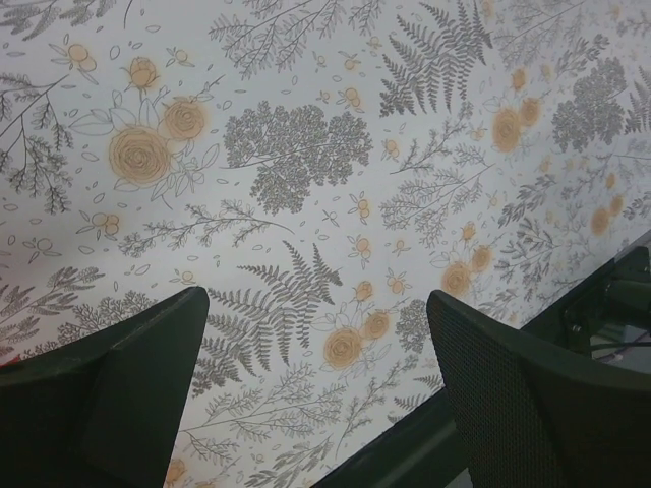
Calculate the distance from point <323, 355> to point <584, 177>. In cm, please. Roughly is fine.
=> 40
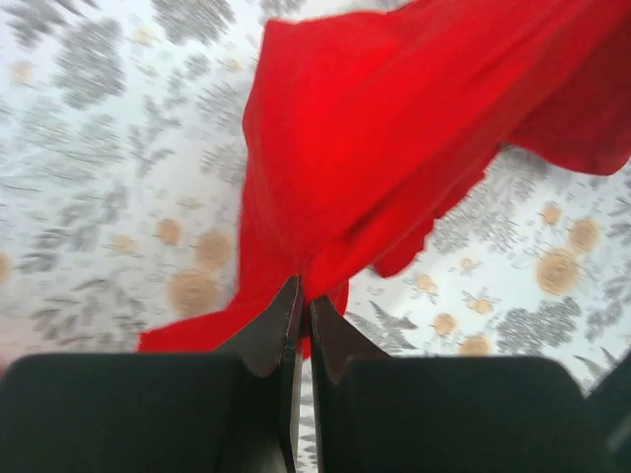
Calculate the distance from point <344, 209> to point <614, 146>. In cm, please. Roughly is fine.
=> 28
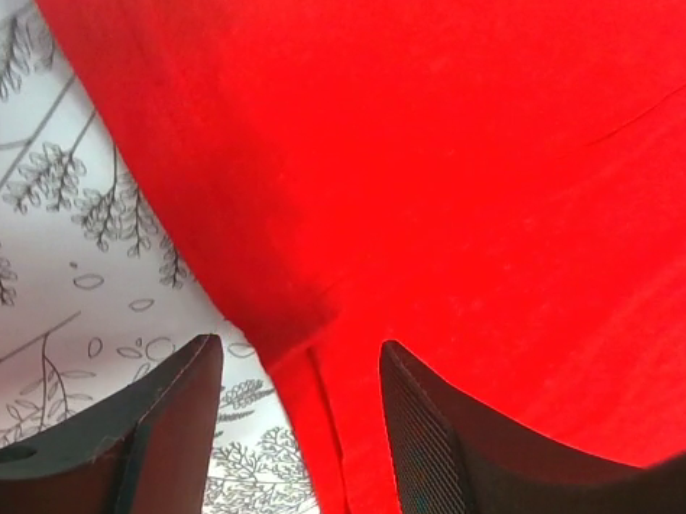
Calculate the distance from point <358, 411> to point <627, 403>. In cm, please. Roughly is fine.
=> 13
